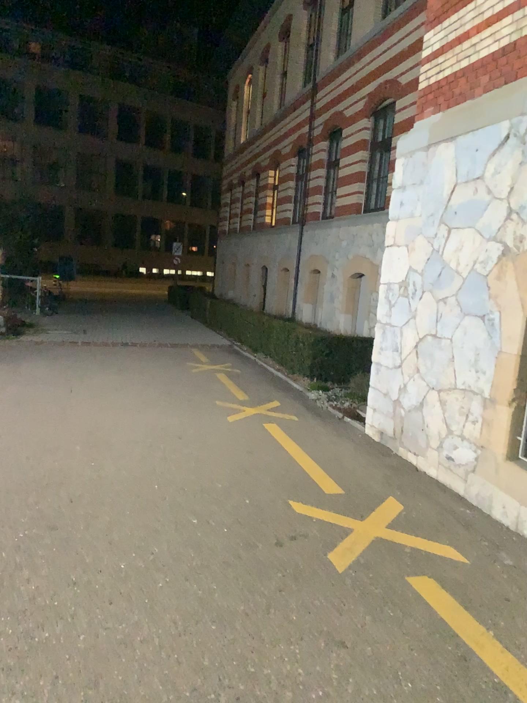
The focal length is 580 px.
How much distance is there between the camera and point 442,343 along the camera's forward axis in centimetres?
475

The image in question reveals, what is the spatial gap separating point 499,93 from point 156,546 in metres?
3.91

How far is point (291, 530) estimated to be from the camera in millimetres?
3602

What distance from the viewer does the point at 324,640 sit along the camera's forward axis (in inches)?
99.9

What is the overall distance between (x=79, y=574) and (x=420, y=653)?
1.69 meters

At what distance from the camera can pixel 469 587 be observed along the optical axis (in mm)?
3021

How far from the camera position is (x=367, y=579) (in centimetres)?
306

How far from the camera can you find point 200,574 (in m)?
3.03

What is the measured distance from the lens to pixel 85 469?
4445mm

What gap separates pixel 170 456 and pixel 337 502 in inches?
60.1

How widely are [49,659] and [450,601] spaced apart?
1860 mm

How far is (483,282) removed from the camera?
4.19 m

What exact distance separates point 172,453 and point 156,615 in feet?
7.72

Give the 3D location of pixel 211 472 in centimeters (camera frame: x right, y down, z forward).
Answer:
(-40, 101, 457)

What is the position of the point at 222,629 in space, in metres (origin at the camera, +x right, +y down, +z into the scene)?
(-0.18, 1.26, 2.59)

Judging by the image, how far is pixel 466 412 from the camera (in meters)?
4.39

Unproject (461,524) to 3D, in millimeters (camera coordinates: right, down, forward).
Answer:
(1299, 1181, 3818)

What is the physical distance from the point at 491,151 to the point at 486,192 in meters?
0.29
